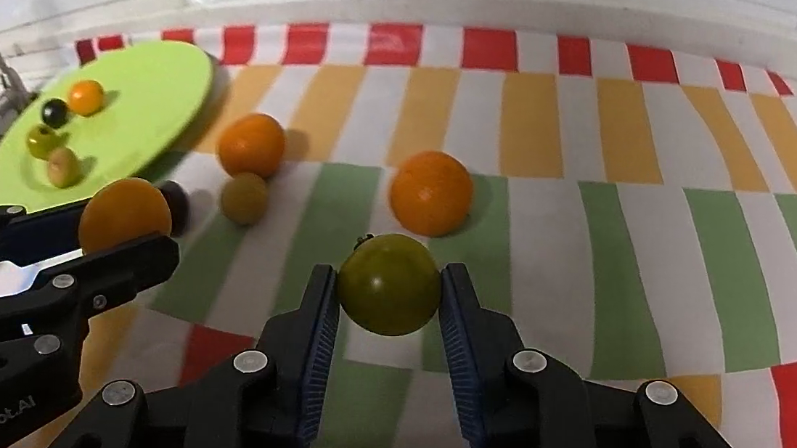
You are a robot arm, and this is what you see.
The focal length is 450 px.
Which horizontal direction in the frame leads the striped cloth seen at (662, 222) to the green tomato seen at (387, 284)?
Answer:
left
From this view, does the green tomato seen at (387, 284) appear wider than 1 cm?
Answer:
yep
which direction in depth does the green tomato seen at (387, 284) travel to get to the striped cloth seen at (662, 222): farther from the camera or closer to it?
Answer:
farther
